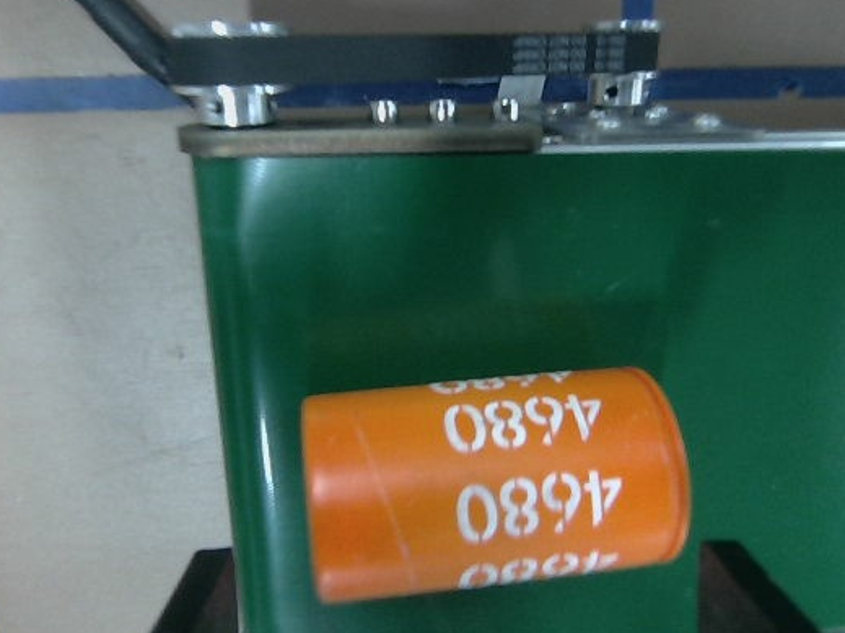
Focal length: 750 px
Q: How far would my fingertips travel in a straight line to get to the orange cylinder? Measure in centimetres.
A: 1.8
